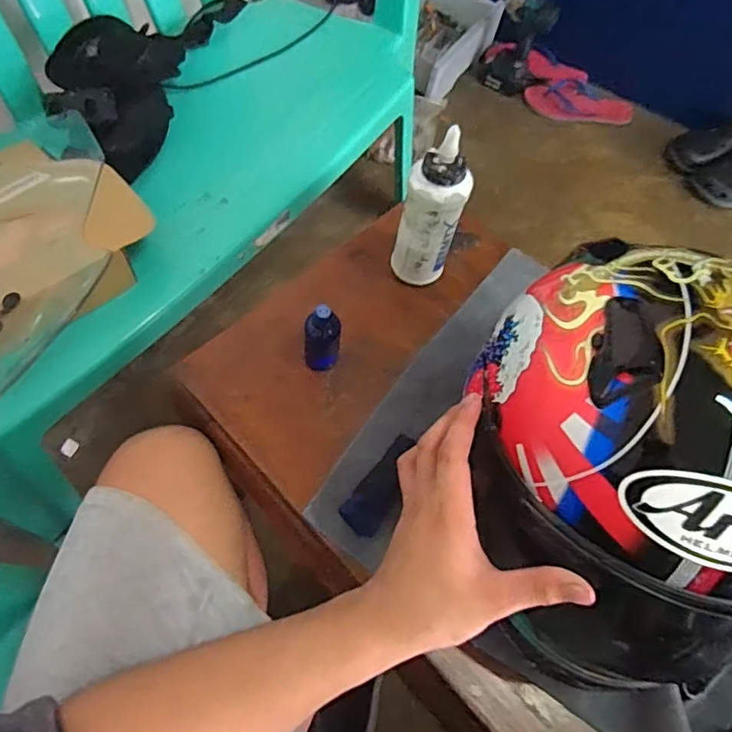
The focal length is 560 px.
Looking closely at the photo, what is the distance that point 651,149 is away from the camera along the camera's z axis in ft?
4.716

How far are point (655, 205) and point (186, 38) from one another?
3.642ft

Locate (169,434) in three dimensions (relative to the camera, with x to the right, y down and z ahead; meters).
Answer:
(-0.204, 0.069, 0.571)

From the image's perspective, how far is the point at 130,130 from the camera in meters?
0.791

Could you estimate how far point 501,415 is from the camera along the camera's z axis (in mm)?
406

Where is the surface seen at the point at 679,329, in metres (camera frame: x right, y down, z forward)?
(0.184, -0.023, 0.349)

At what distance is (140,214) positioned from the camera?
0.677 metres

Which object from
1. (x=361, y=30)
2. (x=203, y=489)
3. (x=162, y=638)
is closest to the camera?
(x=162, y=638)

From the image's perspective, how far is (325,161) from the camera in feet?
2.752

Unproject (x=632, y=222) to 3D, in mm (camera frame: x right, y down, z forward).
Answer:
(624, -345, 1373)

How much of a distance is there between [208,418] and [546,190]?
3.622 ft

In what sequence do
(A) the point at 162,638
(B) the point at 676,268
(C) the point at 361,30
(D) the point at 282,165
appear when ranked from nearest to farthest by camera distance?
1. (B) the point at 676,268
2. (A) the point at 162,638
3. (D) the point at 282,165
4. (C) the point at 361,30

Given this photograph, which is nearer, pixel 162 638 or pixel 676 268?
pixel 676 268

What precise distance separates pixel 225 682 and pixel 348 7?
4.449 ft

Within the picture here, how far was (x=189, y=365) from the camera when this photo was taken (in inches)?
22.93

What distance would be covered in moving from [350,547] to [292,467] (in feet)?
0.312

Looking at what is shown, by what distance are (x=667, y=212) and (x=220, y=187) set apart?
1082 mm

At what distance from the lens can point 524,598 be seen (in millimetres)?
365

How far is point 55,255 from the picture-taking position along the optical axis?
625mm

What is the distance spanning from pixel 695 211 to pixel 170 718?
1.466 metres

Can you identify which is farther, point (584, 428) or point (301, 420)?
point (301, 420)

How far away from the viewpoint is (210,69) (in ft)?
3.015

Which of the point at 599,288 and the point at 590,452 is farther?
the point at 599,288
